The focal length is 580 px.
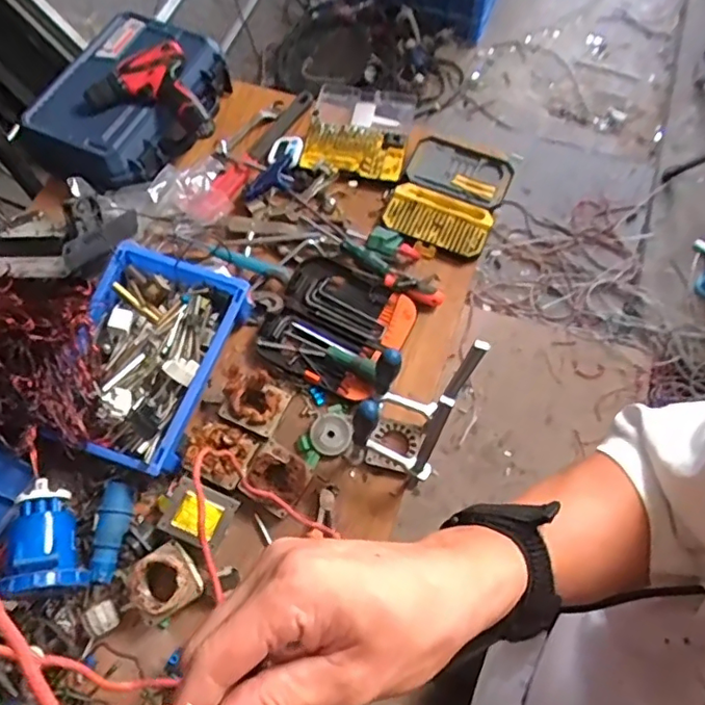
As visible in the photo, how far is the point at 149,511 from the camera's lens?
0.831 meters

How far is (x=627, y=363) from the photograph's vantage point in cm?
180.1

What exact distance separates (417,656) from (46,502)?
70.3cm

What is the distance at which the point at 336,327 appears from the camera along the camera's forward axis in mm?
956

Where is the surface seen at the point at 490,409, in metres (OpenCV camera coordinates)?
(0.405, 0.167, 1.708)

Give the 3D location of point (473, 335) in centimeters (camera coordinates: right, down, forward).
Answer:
(37.8, -5.3, 181.0)

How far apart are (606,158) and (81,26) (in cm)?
201.4

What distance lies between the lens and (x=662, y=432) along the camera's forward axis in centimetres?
37.9

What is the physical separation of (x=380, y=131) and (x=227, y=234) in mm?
373

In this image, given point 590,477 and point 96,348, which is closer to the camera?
point 590,477

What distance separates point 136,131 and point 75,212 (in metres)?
0.213

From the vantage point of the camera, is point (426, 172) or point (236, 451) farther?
point (426, 172)

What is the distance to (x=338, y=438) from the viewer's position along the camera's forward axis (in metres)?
0.863

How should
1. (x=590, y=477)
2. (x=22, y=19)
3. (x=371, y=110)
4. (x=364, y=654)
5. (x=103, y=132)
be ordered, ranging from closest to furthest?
(x=364, y=654) < (x=590, y=477) < (x=103, y=132) < (x=371, y=110) < (x=22, y=19)

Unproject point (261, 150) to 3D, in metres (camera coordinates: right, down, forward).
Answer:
(-0.174, -0.387, 1.110)

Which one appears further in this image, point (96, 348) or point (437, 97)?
point (437, 97)

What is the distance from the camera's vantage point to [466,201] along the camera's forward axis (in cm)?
108.3

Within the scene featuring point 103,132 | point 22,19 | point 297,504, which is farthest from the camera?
point 22,19

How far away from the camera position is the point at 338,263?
3.353ft

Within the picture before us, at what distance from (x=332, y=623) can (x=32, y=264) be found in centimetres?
86.1

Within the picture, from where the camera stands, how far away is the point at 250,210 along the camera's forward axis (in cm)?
105.9

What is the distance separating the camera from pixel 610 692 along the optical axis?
381 millimetres

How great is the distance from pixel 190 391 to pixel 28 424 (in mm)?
210
